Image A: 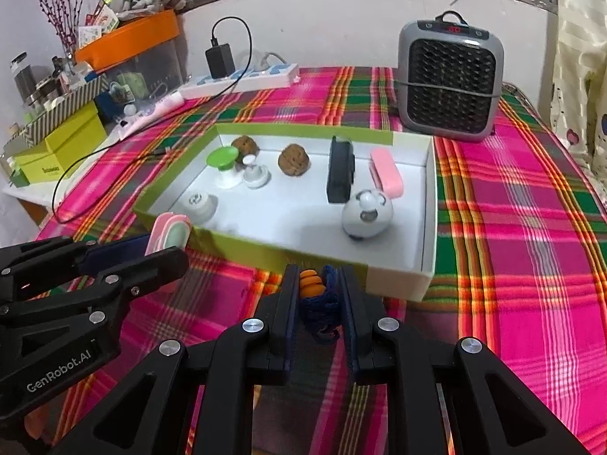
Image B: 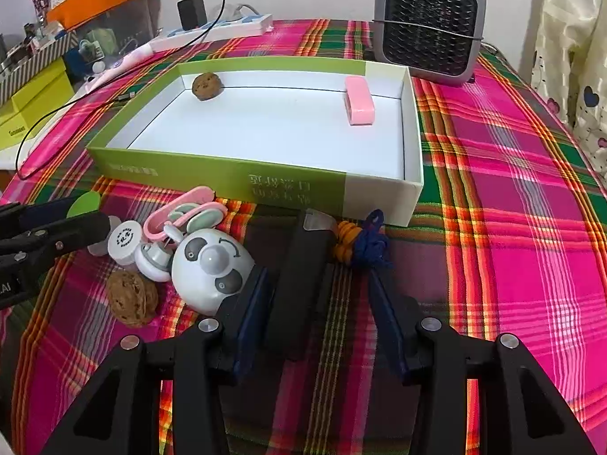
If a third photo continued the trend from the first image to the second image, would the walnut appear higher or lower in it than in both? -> lower
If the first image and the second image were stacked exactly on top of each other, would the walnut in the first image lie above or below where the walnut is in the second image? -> above
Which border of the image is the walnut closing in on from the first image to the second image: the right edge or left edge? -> left edge
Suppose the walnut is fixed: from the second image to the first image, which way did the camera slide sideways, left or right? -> left
